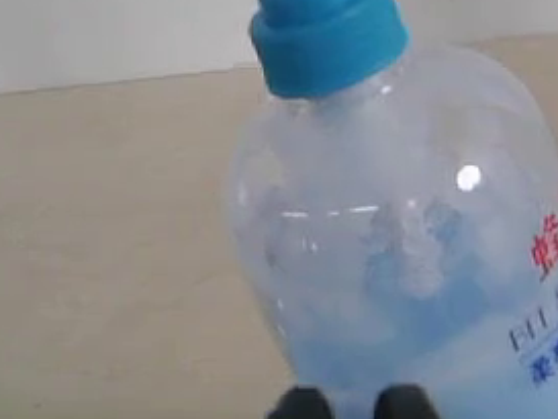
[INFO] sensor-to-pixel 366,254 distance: 22.3 centimetres.
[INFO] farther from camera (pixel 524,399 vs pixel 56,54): Pixel 56,54.
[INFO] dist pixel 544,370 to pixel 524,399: 0.8 centimetres.
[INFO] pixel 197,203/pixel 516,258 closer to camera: Pixel 516,258.
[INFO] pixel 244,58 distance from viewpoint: 78.2 centimetres.
